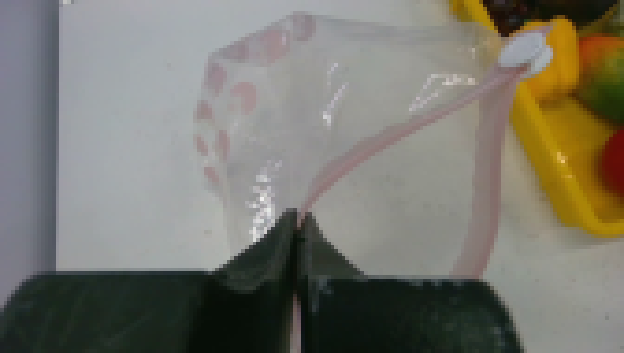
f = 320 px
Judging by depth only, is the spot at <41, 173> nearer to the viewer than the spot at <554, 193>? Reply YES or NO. NO
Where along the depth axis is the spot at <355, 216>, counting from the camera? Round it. ~38 cm
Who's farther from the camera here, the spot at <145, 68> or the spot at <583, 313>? The spot at <145, 68>
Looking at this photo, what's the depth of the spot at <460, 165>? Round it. ~37 cm
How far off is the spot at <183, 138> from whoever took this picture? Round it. ~45 cm
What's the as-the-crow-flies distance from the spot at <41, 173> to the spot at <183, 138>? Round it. ~24 cm
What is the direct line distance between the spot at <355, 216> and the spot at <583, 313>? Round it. ~25 cm
